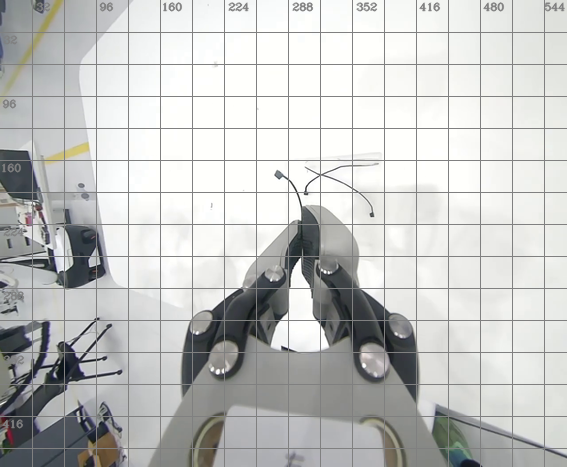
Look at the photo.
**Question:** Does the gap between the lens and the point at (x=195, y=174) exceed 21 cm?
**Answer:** yes

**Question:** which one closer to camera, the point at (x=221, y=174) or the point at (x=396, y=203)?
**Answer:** point at (x=396, y=203)

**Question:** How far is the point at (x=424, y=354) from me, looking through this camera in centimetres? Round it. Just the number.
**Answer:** 20

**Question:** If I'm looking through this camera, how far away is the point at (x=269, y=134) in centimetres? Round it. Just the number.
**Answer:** 26

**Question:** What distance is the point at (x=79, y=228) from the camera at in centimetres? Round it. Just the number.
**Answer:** 215

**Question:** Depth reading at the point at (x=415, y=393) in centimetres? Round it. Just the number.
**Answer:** 6

